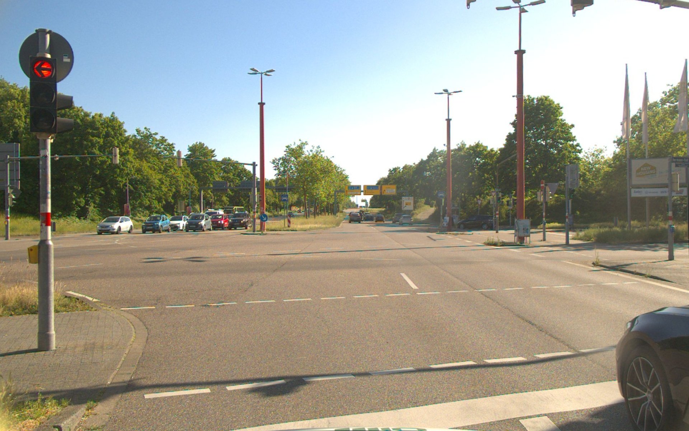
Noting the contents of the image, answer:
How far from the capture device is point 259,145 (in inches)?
1889

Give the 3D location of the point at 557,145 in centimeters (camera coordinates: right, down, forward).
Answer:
(2281, -696, 6392)

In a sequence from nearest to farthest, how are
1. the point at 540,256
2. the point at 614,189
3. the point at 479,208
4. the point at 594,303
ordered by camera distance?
the point at 594,303
the point at 540,256
the point at 614,189
the point at 479,208

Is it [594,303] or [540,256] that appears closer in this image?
[594,303]

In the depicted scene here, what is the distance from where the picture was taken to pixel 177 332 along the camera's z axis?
25.7 ft

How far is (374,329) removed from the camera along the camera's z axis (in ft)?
26.1

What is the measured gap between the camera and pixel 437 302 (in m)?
10.6

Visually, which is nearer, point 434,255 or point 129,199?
point 434,255

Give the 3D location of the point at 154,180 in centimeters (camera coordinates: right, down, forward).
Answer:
(-2553, -387, 7580)

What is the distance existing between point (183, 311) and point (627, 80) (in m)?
33.6

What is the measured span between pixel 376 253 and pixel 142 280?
1074cm

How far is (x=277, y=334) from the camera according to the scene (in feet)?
25.2

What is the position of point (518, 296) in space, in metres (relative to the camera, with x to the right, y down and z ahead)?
(3.29, 1.57, 11.31)

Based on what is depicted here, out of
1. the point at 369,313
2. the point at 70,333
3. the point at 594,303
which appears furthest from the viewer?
the point at 594,303

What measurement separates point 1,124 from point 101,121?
22.1 m

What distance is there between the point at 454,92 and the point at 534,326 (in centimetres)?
4881

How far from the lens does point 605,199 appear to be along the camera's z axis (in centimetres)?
6726

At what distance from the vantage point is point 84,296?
11.0 m

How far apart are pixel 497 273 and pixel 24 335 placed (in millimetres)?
11263

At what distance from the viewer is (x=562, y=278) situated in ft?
46.8

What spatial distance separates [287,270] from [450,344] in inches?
362

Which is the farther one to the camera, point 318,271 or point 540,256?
point 540,256

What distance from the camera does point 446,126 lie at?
181ft
